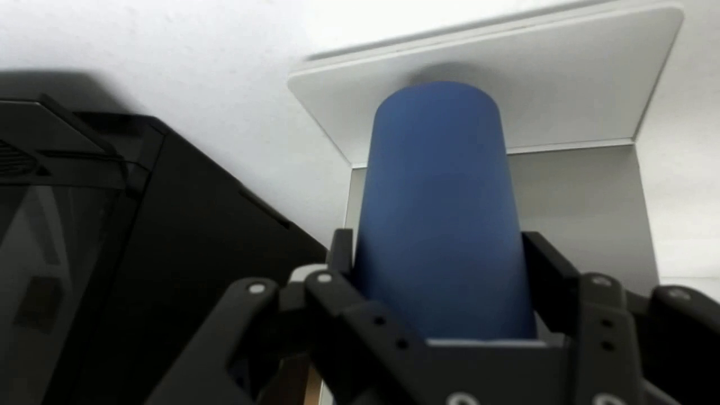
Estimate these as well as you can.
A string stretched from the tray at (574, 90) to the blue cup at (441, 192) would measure 4.3 inches.
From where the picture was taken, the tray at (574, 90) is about 8.1 inches away.
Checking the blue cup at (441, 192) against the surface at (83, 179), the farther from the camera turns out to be the surface at (83, 179).
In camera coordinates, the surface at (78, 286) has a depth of 10.2 inches.
